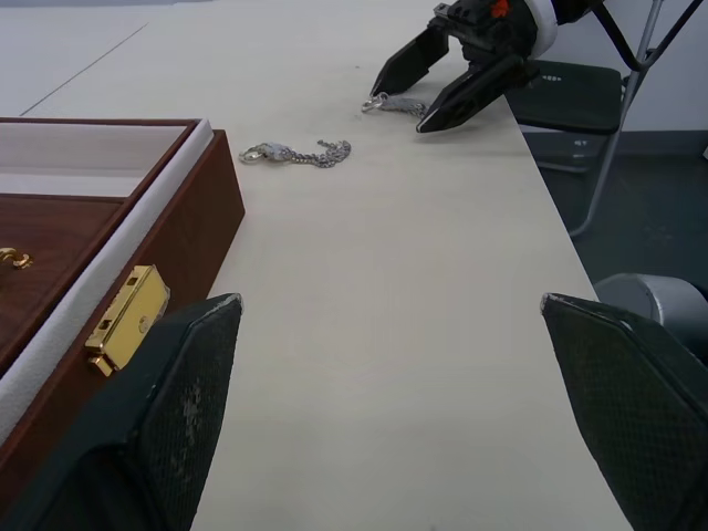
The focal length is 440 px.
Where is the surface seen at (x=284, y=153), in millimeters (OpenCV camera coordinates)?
(-47, -72, 288)

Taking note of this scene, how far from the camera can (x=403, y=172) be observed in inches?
10.77

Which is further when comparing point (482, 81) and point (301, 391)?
point (482, 81)

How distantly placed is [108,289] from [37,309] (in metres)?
0.021

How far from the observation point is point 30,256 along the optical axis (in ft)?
0.438

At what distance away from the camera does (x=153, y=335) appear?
71mm

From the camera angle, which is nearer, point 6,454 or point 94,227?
point 6,454

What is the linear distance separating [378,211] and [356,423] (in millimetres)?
125

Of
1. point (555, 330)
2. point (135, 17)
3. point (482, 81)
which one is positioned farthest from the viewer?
point (135, 17)

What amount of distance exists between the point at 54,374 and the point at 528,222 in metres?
0.215

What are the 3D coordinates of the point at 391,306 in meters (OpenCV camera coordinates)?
(0.015, 0.019, 0.194)

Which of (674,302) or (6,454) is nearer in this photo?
(6,454)

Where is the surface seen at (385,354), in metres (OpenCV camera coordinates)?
(0.012, 0.036, 0.176)

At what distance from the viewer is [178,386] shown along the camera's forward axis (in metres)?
0.065

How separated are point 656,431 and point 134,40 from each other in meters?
0.619

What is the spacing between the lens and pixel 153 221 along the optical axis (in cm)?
16.2

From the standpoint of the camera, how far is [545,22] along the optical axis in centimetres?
27.7

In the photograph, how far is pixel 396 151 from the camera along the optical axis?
29.2cm

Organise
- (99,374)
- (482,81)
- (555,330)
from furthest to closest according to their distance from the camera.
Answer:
(482,81) > (99,374) > (555,330)

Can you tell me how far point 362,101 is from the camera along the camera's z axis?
35.3 centimetres

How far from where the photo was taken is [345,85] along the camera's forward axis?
1.237 ft

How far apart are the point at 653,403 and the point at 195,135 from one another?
0.629 feet

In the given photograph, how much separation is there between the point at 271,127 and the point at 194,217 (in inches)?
6.37
